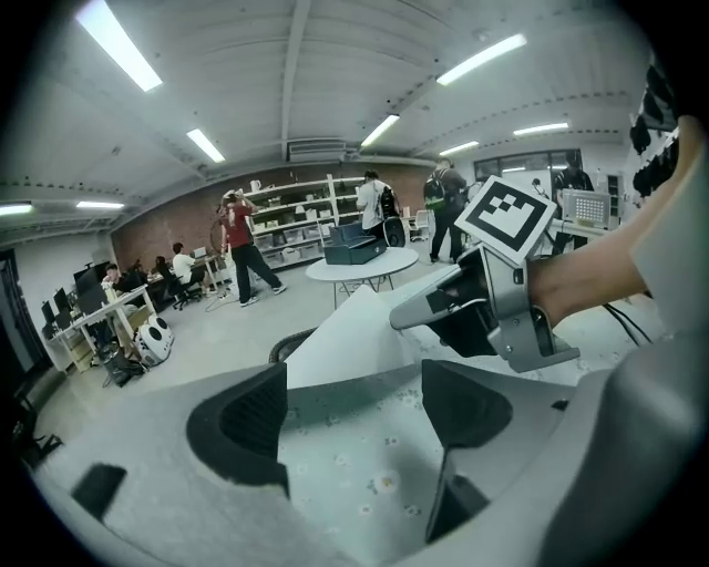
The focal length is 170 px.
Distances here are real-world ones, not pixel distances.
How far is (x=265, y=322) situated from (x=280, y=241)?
2.344 metres

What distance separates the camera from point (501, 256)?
0.097 meters

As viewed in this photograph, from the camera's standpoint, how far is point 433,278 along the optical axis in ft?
1.367

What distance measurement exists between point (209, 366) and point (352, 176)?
477.1 centimetres

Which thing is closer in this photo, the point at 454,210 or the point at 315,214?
the point at 454,210

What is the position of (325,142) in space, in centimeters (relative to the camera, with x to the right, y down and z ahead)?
(-63.0, -307.7, 300.6)

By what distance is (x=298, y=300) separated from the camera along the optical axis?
207.5cm

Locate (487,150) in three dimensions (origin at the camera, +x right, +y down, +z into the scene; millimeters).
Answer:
(4027, -3972, 3381)

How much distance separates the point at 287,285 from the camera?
275.4cm

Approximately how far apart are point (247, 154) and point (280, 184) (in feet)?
3.435

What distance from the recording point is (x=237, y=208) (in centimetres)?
182.7

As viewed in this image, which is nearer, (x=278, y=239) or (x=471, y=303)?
(x=471, y=303)

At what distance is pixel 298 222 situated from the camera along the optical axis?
11.621 feet

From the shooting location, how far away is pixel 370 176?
2.026m

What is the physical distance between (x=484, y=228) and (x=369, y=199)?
84.85 inches

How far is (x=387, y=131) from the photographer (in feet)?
9.821

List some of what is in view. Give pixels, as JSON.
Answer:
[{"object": "tablecloth", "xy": [367, 464]}]
